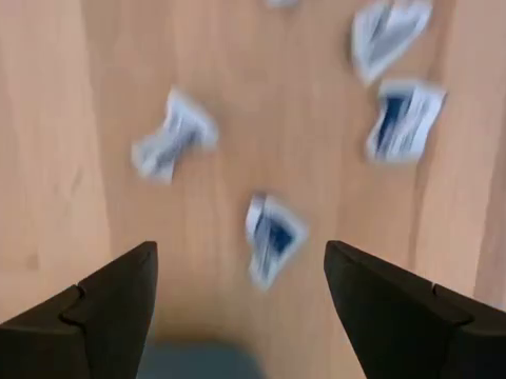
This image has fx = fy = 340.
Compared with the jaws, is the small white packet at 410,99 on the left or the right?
Right.
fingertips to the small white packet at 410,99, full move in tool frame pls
Right 3.9 in, up 1.6 in, forward 3.7 in.
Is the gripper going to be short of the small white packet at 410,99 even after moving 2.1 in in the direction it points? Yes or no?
Yes.
